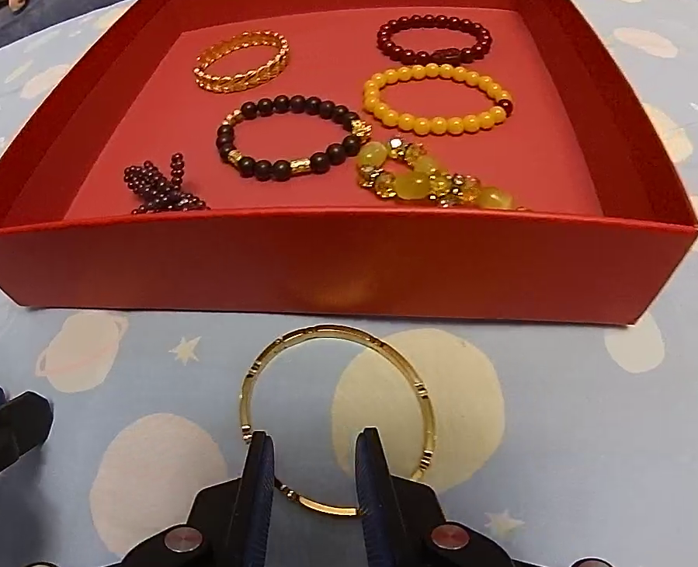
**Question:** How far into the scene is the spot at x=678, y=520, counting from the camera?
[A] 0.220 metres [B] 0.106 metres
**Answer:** B

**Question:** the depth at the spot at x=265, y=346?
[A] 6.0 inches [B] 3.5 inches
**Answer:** A

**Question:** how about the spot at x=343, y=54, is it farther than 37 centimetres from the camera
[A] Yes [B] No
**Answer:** B

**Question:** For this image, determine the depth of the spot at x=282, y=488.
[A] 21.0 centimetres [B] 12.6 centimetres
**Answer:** B

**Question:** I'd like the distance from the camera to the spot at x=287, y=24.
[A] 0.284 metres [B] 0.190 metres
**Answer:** A

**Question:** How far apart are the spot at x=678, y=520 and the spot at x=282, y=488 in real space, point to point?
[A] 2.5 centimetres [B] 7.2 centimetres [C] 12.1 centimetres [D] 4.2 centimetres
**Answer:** C

